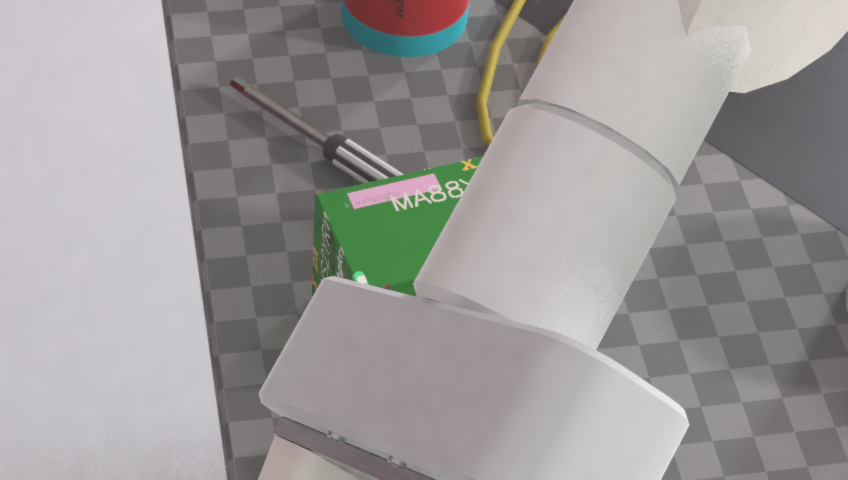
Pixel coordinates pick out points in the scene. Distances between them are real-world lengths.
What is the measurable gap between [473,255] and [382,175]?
1.609 feet

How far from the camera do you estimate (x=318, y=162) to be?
1006 millimetres

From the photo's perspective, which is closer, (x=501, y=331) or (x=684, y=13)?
(x=501, y=331)

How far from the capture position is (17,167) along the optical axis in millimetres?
1862

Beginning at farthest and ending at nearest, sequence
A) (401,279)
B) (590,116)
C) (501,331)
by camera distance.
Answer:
(401,279) > (590,116) > (501,331)

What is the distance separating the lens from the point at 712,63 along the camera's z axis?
507mm

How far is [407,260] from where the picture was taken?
0.87m

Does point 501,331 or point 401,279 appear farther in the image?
point 401,279

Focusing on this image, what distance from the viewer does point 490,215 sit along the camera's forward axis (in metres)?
0.50

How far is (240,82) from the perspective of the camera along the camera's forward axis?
102.5 centimetres

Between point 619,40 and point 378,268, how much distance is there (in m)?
0.38

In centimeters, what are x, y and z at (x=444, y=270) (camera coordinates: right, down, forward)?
(0.5, 0.8, 49.7)

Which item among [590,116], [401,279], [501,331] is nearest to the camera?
[501,331]

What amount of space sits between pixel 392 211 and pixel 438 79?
17.9 centimetres

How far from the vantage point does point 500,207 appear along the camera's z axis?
1.628ft

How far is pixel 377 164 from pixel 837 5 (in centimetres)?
48.1

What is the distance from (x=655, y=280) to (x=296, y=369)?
0.46 metres

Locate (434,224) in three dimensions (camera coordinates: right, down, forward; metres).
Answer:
(0.005, -0.007, 0.885)

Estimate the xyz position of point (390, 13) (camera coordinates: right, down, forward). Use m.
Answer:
(-0.017, -0.118, 1.039)

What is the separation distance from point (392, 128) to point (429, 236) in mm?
156

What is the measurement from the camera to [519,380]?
0.45 m

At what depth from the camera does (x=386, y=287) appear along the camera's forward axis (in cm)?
86.1
